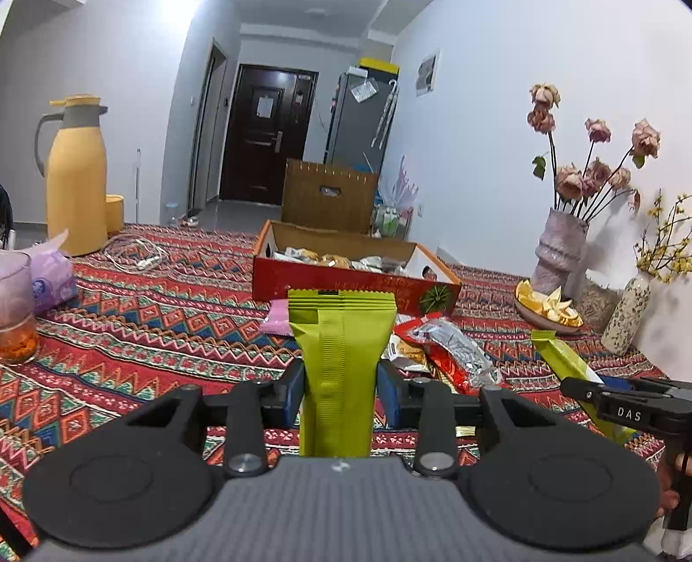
Subtracting the depth of pixel (90, 195) from that of pixel (253, 192) gives 4.24 m.
The depth gap between the vase at (559, 252) and the farther pixel (305, 58) is 3.25 m.
Of pixel (150, 315) and pixel (324, 123), the one in front from the camera's view is pixel (150, 315).
The straight-line distance between the vase at (559, 252) and pixel (448, 417) is 0.84 m.
The depth of pixel (448, 417) is 0.08 m.
By my estimate, pixel (153, 211) is 2.50 m from the camera.
Pixel (305, 58) and pixel (153, 211) are 3.23 m apart.
The distance separating pixel (253, 192) and pixel (150, 315) is roughly 4.68 m.
